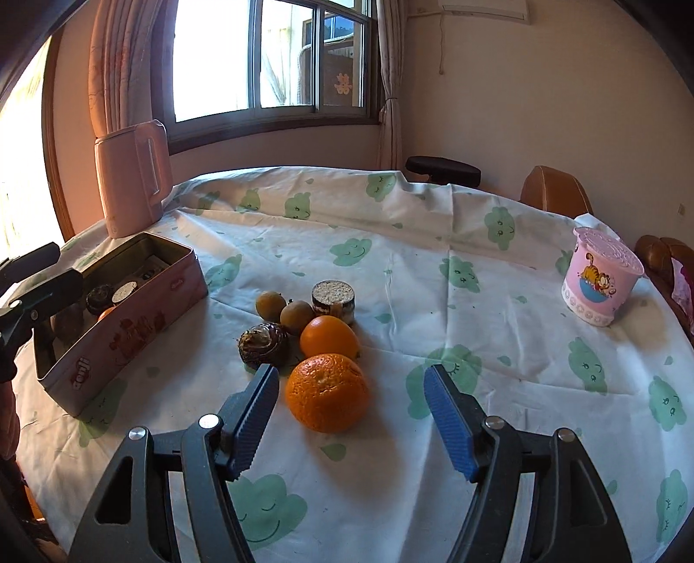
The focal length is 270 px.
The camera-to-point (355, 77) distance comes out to 5 feet.
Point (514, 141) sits 5 feet from the camera.
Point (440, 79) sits 5 feet from the camera.
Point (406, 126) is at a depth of 7 feet.
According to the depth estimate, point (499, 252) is 1 foot from the camera.
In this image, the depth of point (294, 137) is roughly 5 feet.
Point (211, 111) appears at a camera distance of 3 feet.
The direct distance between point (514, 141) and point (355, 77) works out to 5 feet.
